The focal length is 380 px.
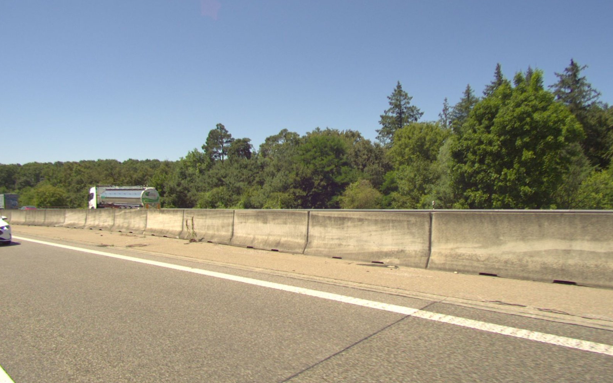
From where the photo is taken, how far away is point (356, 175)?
51.8 metres

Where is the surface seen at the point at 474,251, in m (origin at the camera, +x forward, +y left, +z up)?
(7.43, -3.23, -1.12)

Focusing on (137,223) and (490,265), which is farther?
(137,223)

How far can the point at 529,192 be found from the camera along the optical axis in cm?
2612

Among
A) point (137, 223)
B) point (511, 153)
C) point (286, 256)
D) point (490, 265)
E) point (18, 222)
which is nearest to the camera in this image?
point (490, 265)

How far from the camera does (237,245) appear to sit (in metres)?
12.3

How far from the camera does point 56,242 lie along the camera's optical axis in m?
16.2

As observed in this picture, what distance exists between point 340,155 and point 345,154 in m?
1.83

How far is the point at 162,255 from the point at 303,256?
4307 millimetres

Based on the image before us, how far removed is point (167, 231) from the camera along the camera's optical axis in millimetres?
16078

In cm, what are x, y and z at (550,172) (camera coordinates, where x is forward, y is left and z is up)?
(2633, -1651, 125)

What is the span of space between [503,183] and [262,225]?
2170 cm

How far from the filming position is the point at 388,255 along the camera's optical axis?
852cm

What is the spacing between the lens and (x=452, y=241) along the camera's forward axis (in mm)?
7721

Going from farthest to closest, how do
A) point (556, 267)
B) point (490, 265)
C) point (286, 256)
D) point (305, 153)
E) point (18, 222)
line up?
point (305, 153) > point (18, 222) > point (286, 256) > point (490, 265) > point (556, 267)

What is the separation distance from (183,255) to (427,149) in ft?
178

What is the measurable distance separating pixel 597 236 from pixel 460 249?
7.14 feet

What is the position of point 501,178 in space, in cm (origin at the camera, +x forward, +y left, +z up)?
(2737, -1373, 90)

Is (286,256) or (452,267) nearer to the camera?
(452,267)

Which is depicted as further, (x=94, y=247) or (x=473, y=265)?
(x=94, y=247)

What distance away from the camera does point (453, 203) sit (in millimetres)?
32617

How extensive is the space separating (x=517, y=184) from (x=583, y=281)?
2358 cm

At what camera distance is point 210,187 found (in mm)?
61049
